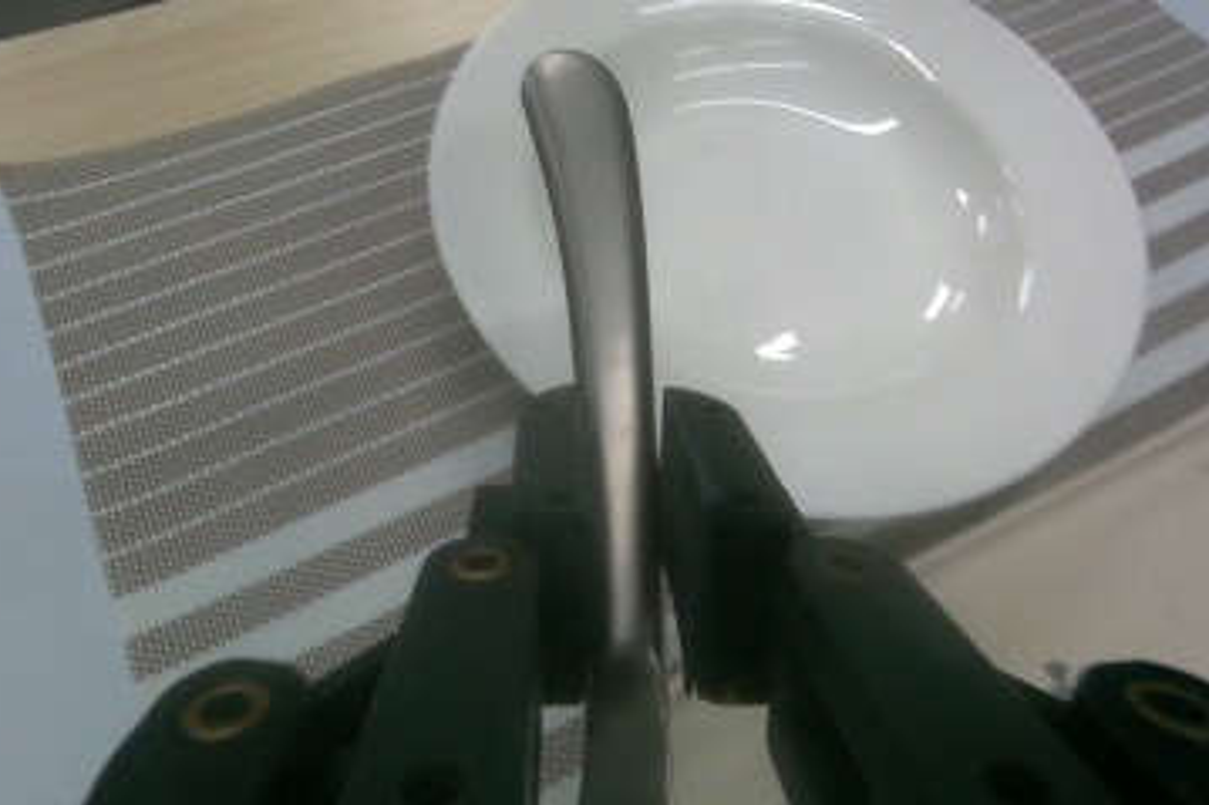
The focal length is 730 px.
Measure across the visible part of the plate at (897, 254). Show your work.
Real span ≈ 19.9 cm
Edge pixels: (446, 259), (1143, 259)
Span in the image = 1143 - 446 = 697 px
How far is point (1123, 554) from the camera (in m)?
0.204
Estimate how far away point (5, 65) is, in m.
0.290
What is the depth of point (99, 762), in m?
0.172
